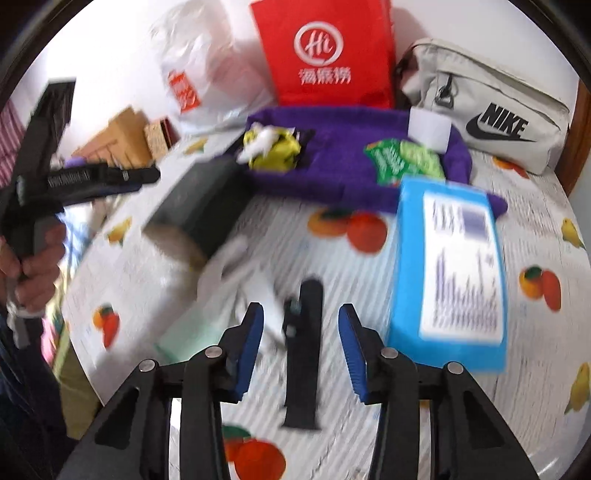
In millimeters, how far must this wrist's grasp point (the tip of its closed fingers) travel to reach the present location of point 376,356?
61

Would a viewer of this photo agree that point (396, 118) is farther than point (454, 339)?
Yes

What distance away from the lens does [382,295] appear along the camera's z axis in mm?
186

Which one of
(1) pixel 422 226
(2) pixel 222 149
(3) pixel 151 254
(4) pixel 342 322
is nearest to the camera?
(4) pixel 342 322

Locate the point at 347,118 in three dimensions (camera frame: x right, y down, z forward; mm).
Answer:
(81, -228, 336)

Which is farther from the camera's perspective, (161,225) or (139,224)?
(139,224)

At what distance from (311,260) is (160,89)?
845 mm

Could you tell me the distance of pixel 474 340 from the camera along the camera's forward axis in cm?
9.8

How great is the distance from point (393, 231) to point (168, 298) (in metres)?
0.254

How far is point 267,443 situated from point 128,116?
107.8 centimetres

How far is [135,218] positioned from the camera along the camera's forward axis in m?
0.327

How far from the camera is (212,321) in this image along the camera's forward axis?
0.181m

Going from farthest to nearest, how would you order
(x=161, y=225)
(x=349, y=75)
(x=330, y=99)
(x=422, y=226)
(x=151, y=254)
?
(x=330, y=99) > (x=349, y=75) > (x=151, y=254) > (x=161, y=225) > (x=422, y=226)

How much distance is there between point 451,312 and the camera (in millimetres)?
111

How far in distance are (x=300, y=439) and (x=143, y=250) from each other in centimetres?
30.8

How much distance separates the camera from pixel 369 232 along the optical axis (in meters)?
0.223

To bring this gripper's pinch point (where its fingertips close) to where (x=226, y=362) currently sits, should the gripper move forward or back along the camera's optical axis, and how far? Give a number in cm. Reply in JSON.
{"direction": "back", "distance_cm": 5.8}

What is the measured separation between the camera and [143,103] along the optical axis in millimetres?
607

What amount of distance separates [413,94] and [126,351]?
569 millimetres

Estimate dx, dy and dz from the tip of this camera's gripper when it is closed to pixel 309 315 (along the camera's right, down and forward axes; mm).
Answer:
(7, 18, 58)

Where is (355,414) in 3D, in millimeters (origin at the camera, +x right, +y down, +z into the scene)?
(41, 122, 134)

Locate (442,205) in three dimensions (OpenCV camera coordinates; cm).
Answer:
(11.3, -3.7, 15.2)

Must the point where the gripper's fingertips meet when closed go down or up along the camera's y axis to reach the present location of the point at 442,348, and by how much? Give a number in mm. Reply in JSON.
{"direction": "down", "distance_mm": 19}

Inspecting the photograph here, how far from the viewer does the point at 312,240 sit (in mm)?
231

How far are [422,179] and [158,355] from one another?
0.307 meters

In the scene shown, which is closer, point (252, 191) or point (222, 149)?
point (252, 191)

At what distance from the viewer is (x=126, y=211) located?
1.157 ft
